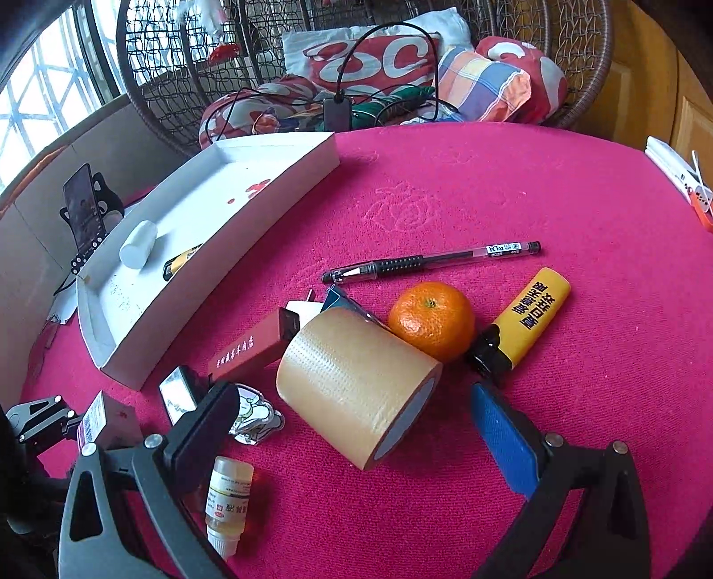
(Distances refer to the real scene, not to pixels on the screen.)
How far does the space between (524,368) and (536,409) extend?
2.3 cm

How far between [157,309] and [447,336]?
0.183 m

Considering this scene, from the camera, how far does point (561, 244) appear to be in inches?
5.98

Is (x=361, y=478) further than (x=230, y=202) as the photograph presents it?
No

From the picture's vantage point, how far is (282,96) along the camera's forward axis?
0.459 m

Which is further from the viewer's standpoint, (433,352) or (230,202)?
(230,202)

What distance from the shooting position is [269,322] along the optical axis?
0.116m

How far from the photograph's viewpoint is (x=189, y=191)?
34.4cm

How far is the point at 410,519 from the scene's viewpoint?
0.089 metres

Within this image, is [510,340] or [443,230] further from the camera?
[443,230]

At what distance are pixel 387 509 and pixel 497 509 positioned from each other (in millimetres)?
50

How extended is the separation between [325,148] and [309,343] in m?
0.221

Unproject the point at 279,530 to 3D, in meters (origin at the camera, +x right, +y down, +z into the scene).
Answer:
(-0.036, 0.111, 0.094)

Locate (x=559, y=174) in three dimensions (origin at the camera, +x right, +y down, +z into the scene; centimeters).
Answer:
(20.6, -12.7, 19.7)

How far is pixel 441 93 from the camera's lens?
1.378 feet

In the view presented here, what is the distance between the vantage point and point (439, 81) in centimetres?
43.1

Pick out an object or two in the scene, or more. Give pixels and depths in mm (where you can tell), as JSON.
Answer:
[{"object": "brown tape roll", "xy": [352, 378], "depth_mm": 86}, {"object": "stand", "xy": [111, 198]}, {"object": "tangerine", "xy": [430, 317], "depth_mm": 114}, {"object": "pen", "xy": [428, 262], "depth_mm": 161}, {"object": "wicker chair", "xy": [579, 66]}]

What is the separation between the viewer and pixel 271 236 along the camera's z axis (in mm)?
222
